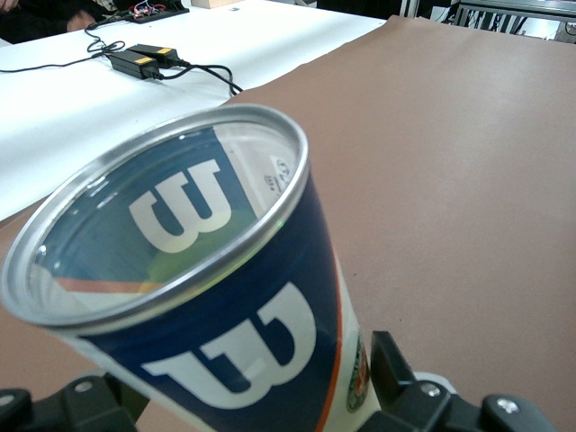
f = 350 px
**Question:** Does the surface at (502, 347) or the surface at (418, 157) sit farther from the camera?
**Answer:** The surface at (418, 157)

**Question:** Distance of the surface at (285, 220) relative to the surface at (526, 107) in cm? Round it.
**Answer:** Approximately 68 centimeters

**Question:** whether the surface at (123, 87) is farther from the viewer than the surface at (334, 287)
(Y/N)
**Answer:** Y

**Question:** ok so the surface at (526, 107) and the surface at (285, 220), which one is further away from the camera in this shot
**Answer:** The surface at (526, 107)

**Question:** Tell me the distance from the viewpoint to the surface at (247, 235). (Unit: cm) Round it.
**Answer:** Approximately 8 centimeters

